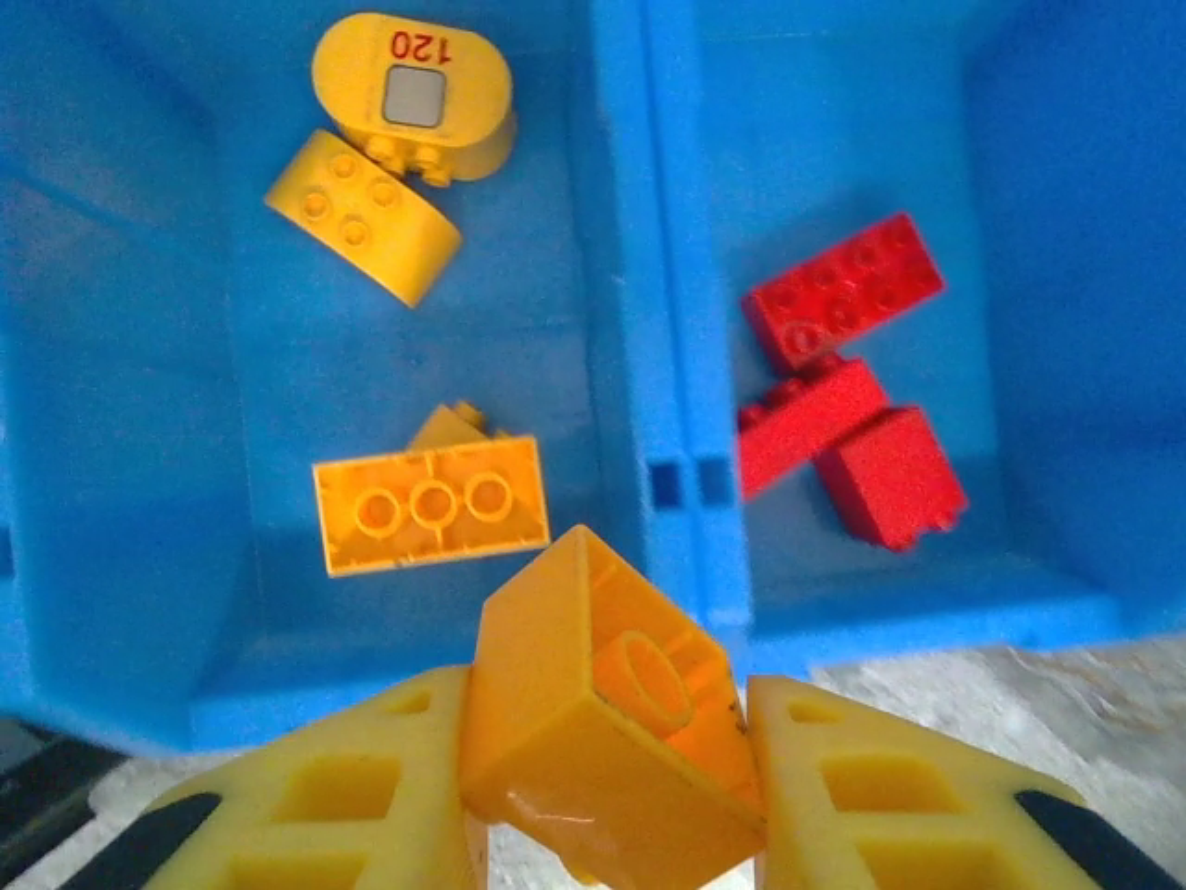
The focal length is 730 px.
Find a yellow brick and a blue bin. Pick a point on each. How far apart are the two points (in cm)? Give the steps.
Yellow brick: pixel (360, 212), depth: about 24.2 cm
Blue bin: pixel (195, 353), depth: about 22.8 cm
Gap across the image: about 6.8 cm
Depth gap = 24.2 - 22.8 = 1.4 cm
Straight-line distance = sqrt(gap across the image^2 + depth gap^2) = sqrt(6.8^2 + 1.4^2) = 6.9 cm
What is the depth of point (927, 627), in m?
0.220
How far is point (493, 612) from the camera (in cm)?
9.7
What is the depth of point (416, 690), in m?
0.085
